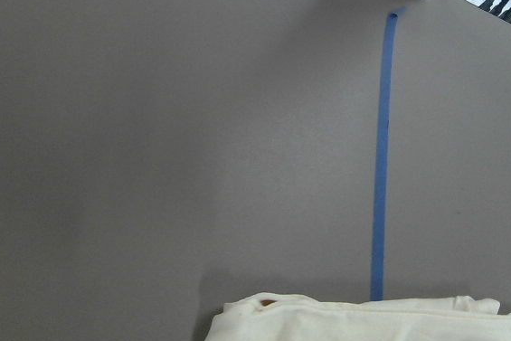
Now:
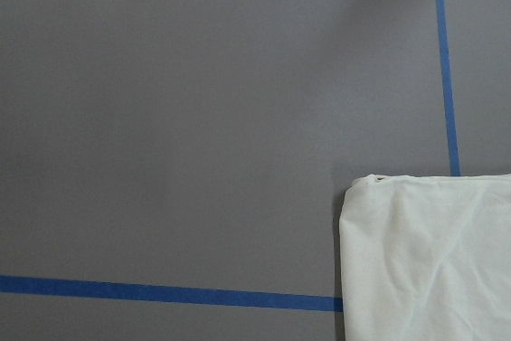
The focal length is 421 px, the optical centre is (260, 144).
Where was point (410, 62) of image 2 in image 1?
[335, 137]
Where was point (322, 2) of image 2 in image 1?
[228, 40]
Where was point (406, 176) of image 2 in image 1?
[304, 301]
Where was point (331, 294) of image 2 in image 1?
out of view
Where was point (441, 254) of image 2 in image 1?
out of view
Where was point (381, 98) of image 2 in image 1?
[287, 182]
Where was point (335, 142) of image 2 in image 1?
[209, 243]
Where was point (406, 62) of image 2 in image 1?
[330, 136]
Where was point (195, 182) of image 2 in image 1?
out of view
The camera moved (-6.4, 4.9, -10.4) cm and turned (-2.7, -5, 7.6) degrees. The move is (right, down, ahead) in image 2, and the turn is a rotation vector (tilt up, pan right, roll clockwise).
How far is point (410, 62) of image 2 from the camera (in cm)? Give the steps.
Same point in image 1: (335, 137)
Lens distortion: small
Corrected for the turn = (335, 137) rotated by (2.7, 5, -7.6) degrees = (371, 104)
Disparity in y = 104 − 62 = 42 px
Pixels from centre = 104 − 144 = -40 px
Depth = (focal length × move down − pixels from centre × move ahead) / disparity = (421 × 4.9 − (-40) × (-10.4)) / 42 = (2062.9 − 416) / 42 = 1646.9 / 42 = 39.2 cm
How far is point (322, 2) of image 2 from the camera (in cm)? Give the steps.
Same point in image 1: (228, 40)
Lens distortion: small
Corrected for the turn = (228, 40) rotated by (2.7, 5, -7.6) degrees = (250, 22)
Disparity in x = 250 − 322 = -72 px
Pixels from centre = 250 − 260 = -10 px
Depth = (focal length × move right − pixels from centre × move ahead) / disparity = (421 × (-6.4) − (-10) × (-10.4)) / (-72) = (-2694.4 − 104) / (-72) = -2798.4 / (-72) = 38.9 cm
